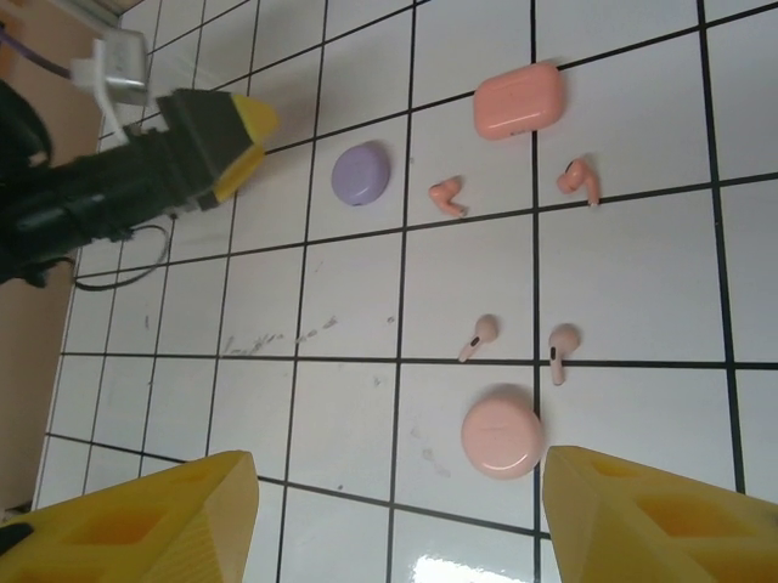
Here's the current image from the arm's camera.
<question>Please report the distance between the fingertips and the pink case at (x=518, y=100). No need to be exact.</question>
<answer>approx. 29 centimeters</answer>
